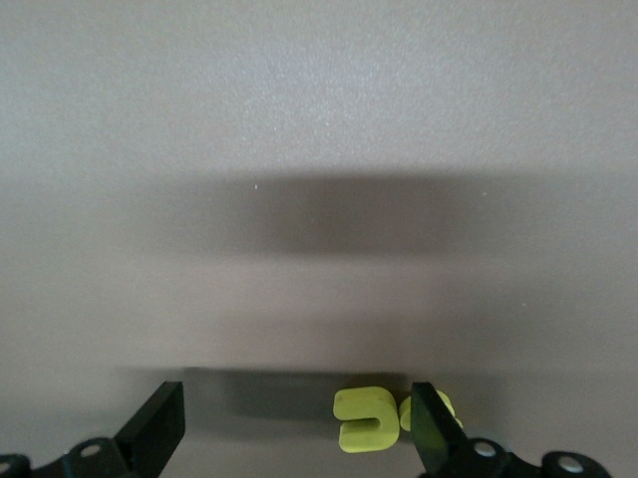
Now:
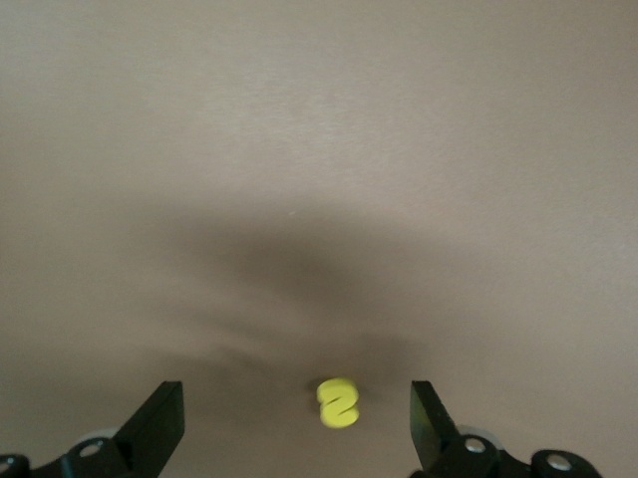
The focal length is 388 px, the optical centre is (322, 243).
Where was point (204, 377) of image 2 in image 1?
[235, 430]
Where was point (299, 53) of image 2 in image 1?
out of view
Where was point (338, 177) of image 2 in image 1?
[297, 110]
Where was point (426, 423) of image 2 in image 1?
on the gripper
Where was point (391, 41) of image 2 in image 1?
out of view
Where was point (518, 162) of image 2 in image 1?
out of view
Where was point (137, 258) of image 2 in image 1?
[99, 312]
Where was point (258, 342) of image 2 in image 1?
[282, 368]
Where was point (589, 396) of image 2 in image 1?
out of view
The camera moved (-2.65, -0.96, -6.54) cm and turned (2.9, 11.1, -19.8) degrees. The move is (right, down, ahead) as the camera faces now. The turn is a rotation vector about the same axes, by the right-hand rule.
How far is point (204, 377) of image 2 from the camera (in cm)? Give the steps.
In image 1: (235, 430)
Lens distortion: small
Without the rotation = (235, 430) rotated by (-2.9, -11.1, 19.8) degrees = (79, 412)
Shift in x = 79 − 204 = -125 px
Pixels from centre = 79 − 322 = -243 px
Depth = (focal length × move right − pixels from centre × move ahead) ÷ shift = (388 × (-2.65) − (-243) × (-6.54)) ÷ (-125) = (-1028.2 − 1589.22) ÷ (-125) = -2617.42 ÷ (-125) = 20.9 cm
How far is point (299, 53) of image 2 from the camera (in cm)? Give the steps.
In image 1: out of view, so can't triangulate
Depth ≈ 18.4 cm
